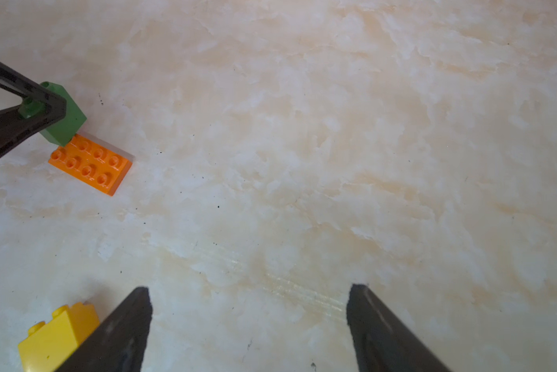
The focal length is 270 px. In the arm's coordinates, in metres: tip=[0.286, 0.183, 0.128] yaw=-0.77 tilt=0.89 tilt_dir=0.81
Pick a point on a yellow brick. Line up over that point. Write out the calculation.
Yellow brick: pixel (52, 341)
Going straight down, the gripper lands at: (249, 292)
Offset right in the picture ≈ -0.121 m
Offset up in the picture ≈ -0.026 m
Picture right, in the arm's axes = (cos(yaw), sin(yaw)) = (cos(-0.77), sin(-0.77)) = (0.718, -0.696)
Picture up, in the arm's axes = (-sin(yaw), cos(yaw)) = (0.696, 0.718)
Move = offset right × picture right + offset up × picture up = -0.121 × (0.718, -0.696) + (-0.026) × (0.696, 0.718) = (-0.105, 0.066) m
Target = tip + move = (0.286, 0.183) + (-0.105, 0.066) = (0.181, 0.249) m
Length of the move = √((-0.105)² + 0.066²) = 0.124 m
Lined up to begin with (within 0.02 m)? 0.124 ≥ 0.02, so no
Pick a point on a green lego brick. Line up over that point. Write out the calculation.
Green lego brick: pixel (62, 131)
Going straight down, the gripper lands at: (249, 292)
Offset right in the picture ≈ -0.157 m
Offset up in the picture ≈ 0.111 m
Picture right, in the arm's axes = (cos(yaw), sin(yaw)) = (cos(-0.77), sin(-0.77)) = (0.718, -0.696)
Picture up, in the arm's axes = (-sin(yaw), cos(yaw)) = (0.696, 0.718)
Move = offset right × picture right + offset up × picture up = -0.157 × (0.718, -0.696) + 0.111 × (0.696, 0.718) = (-0.035, 0.189) m
Target = tip + move = (0.286, 0.183) + (-0.035, 0.189) = (0.251, 0.372) m
Length of the move = √((-0.035)² + 0.189²) = 0.192 m
Lined up to begin with (within 0.02 m)? 0.192 ≥ 0.02, so no
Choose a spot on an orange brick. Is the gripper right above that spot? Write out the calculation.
Orange brick: pixel (99, 167)
Going straight down, the gripper lands at: (249, 292)
Offset right in the picture ≈ -0.130 m
Offset up in the picture ≈ 0.090 m
Picture right, in the arm's axes = (cos(yaw), sin(yaw)) = (cos(-0.77), sin(-0.77)) = (0.718, -0.696)
Picture up, in the arm's axes = (-sin(yaw), cos(yaw)) = (0.696, 0.718)
Move = offset right × picture right + offset up × picture up = -0.130 × (0.718, -0.696) + 0.090 × (0.696, 0.718) = (-0.031, 0.155) m
Target = tip + move = (0.286, 0.183) + (-0.031, 0.155) = (0.255, 0.338) m
Length of the move = √((-0.031)² + 0.155²) = 0.158 m
Lined up (within 0.02 m)? 0.158 ≥ 0.02, so no
